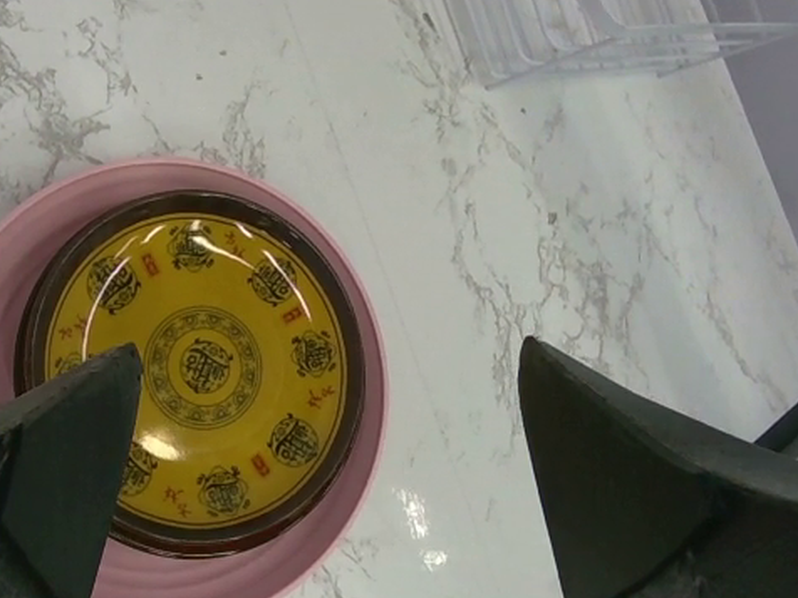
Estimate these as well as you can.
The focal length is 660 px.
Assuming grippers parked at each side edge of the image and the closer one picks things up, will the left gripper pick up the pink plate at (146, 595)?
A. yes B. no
A
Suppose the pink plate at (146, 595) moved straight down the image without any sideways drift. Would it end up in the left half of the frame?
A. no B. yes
B
